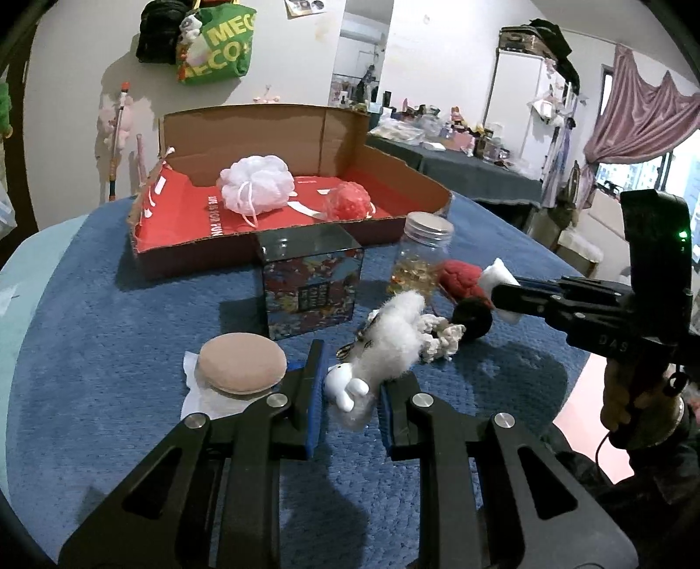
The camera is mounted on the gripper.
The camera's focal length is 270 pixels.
is point 336,54 nearer to camera compared to point 141,433 no
Out of point 169,182 and point 402,56, which one is the farther away? Reply in plain English. The farther one is point 402,56.
Where along the depth axis is point 485,199, counting from the camera? Use mm. Reply in plain English. It's 1172 millimetres away.
How far away from the viewer does point 154,353 sit? Use mm. Reply in plain English. The camera is 148 millimetres from point 154,353.
Tell me how far into the scene point 457,316 sits, measured from the camera. Use mm. Reply in plain English. Somewhere near 205 millimetres.
